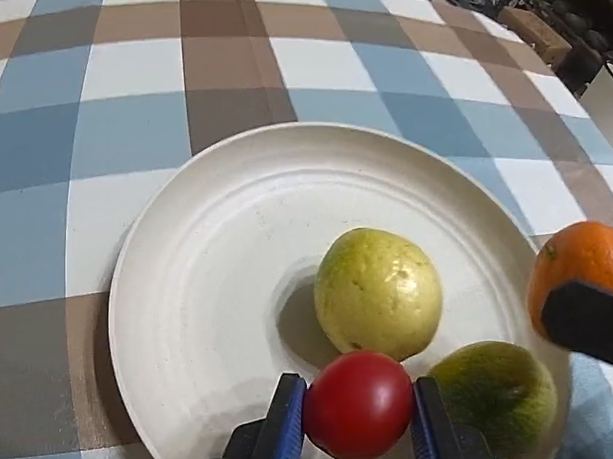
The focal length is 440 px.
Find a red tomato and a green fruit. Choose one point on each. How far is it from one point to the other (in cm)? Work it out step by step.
Red tomato: pixel (360, 402), depth ~ 10.9 cm
Green fruit: pixel (376, 286), depth ~ 14.8 cm
Gap across the image ~ 2.9 cm
Depth gap = 14.8 - 10.9 = 3.9 cm
Straight-line distance = sqrt(gap across the image**2 + depth gap**2) = sqrt(2.9**2 + 3.9**2) = 4.9 cm
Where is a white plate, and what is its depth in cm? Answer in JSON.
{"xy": [212, 299], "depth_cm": 17.2}
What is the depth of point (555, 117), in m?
0.36
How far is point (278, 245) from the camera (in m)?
0.19
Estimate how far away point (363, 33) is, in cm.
32.8
